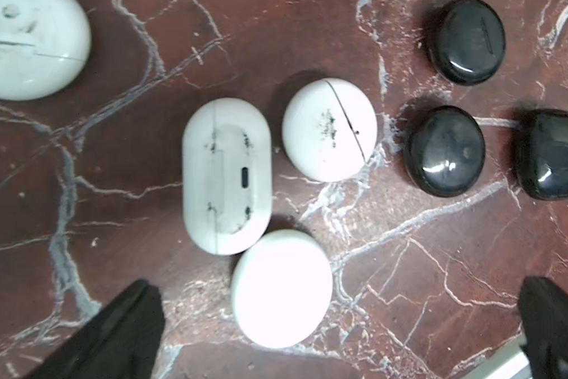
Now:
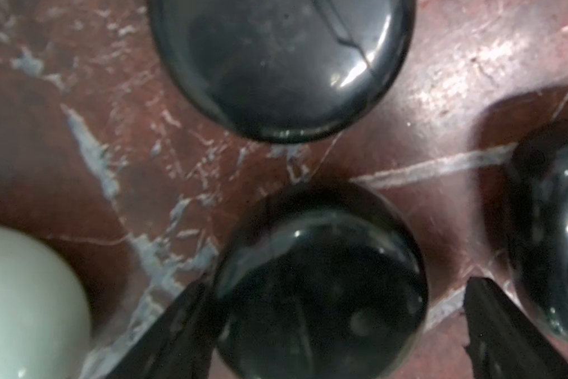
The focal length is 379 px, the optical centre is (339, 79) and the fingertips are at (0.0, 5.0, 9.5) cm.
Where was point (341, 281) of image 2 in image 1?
[463, 135]
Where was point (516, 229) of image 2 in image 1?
[522, 151]
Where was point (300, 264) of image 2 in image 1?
[452, 123]
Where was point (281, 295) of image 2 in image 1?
[444, 132]
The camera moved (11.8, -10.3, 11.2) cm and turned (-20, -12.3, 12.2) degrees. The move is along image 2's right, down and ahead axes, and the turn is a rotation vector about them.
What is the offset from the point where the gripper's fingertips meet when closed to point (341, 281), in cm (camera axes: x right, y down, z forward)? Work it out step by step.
Same point in image 1: (463, 135)
Lens distortion: small
Without the rotation = (463, 135) rotated by (20, 12.3, -12.2) degrees = (561, -40)
Disparity in y = -40 - 281 = -321 px
Pixels from centre = -40 - 79 = -119 px
Depth = (focal length * move down - pixels from centre * move ahead) / disparity = (379 * (-10.3) - (-119) * 11.2) / (-321) = (-3903.7 - (-1332.8)) / (-321) = -2570.9 / (-321) = 8.0 cm
Right of the camera: about 0.0 cm
Down from the camera: about 4.0 cm
Offset = (right, down, depth) - fingertips = (0.0, 4.0, 8.0) - (0.0, 5.0, 9.5) = (0.0, -1.0, -1.5) cm
Would the fingertips close on that exact spot? maybe
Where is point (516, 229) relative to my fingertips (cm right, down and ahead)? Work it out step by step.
Same point in image 1: (522, 151)
Lens distortion: small
Without the rotation = (522, 151) rotated by (20, 12.3, -12.2) degrees = (638, -38)
Disparity in y = -38 - 229 = -267 px
Pixels from centre = -38 - 79 = -117 px
Depth = (focal length * move down - pixels from centre * move ahead) / disparity = (379 * (-10.3) - (-117) * 11.2) / (-267) = (-3903.7 - (-1310.4)) / (-267) = -2593.3 / (-267) = 9.7 cm
Right of the camera: about 4.5 cm
Down from the camera: about 3.6 cm
Offset = (right, down, depth) - fingertips = (4.5, 3.6, 9.7) - (0.0, 5.0, 9.5) = (4.5, -1.4, 0.2) cm
Would the fingertips close on that exact spot? maybe
